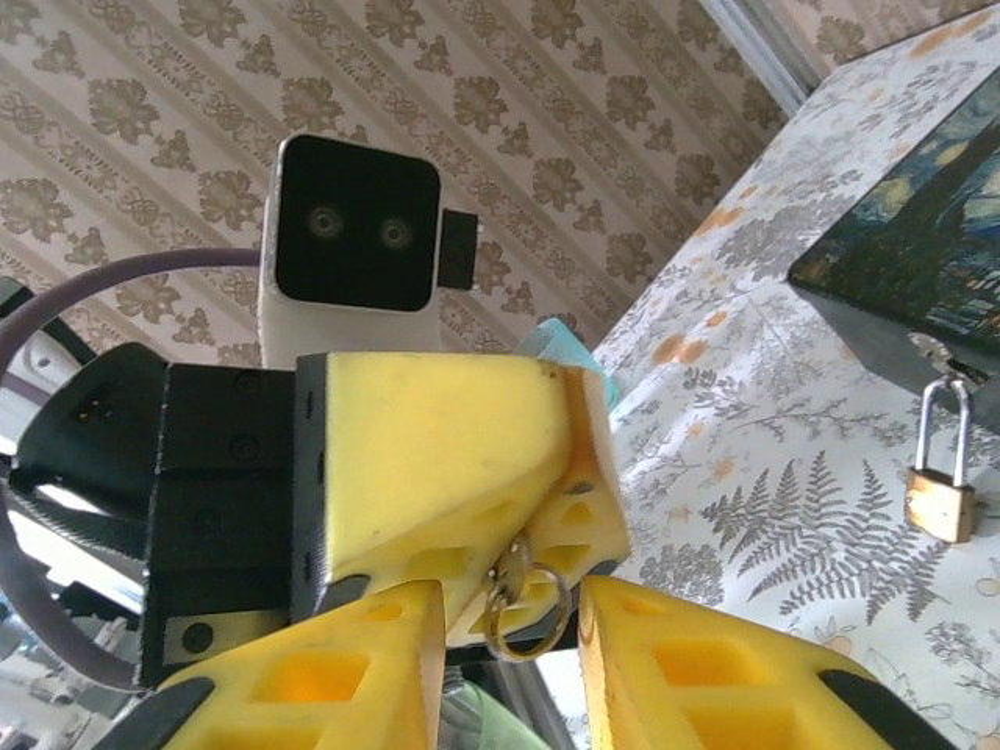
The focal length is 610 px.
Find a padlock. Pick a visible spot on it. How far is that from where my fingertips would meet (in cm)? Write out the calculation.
Where the fingertips would meet: at (512, 607), depth ≈ 9.3 cm
Padlock: at (939, 499), depth ≈ 27.3 cm
Forward = object depth - fingertip depth = 27.3 - 9.3 = 18.0 cm
Right of the fingertips ≈ 19.6 cm
Down from the fingertips ≈ 2.1 cm
Distance = √(forward² + right² + down²) = √(18.0² + 19.6² + 2.1²) = 26.7 cm
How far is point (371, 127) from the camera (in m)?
0.710
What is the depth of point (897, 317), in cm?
27.5
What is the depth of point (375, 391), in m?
0.088
